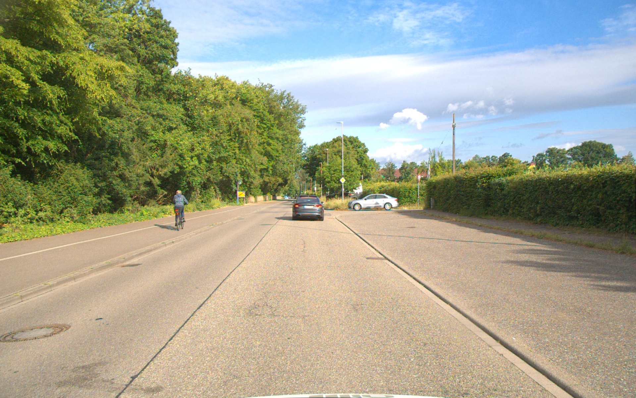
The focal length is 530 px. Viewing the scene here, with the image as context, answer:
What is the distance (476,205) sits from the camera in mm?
26923

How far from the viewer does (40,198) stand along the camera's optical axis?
67.8ft

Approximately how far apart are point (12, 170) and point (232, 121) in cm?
5284

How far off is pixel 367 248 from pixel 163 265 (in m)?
6.24

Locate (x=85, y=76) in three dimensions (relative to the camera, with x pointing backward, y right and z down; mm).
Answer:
(-19804, -8779, -4207)

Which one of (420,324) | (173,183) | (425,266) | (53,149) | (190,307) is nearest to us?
(420,324)

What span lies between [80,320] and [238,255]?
735cm

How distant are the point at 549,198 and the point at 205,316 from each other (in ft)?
53.5

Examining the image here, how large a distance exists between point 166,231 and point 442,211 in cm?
1846

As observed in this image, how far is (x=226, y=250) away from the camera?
627 inches

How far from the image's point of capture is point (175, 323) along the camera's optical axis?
6645 millimetres

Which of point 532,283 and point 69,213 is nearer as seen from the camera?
point 532,283

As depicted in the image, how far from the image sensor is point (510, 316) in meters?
6.92

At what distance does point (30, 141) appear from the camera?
19843mm

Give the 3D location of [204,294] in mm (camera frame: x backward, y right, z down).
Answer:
(-8694, -1927, 1518)

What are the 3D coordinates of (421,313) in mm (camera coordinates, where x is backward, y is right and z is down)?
(-7275, 1339, 1525)

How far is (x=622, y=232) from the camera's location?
15.4m

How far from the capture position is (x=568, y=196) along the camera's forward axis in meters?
18.6

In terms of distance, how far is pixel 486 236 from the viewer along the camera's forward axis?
59.8ft

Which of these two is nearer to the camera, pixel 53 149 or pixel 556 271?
pixel 556 271

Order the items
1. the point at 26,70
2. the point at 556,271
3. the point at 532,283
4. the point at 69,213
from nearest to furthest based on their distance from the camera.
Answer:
the point at 532,283 → the point at 556,271 → the point at 26,70 → the point at 69,213

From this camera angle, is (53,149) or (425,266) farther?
(53,149)

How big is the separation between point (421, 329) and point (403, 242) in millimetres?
11500
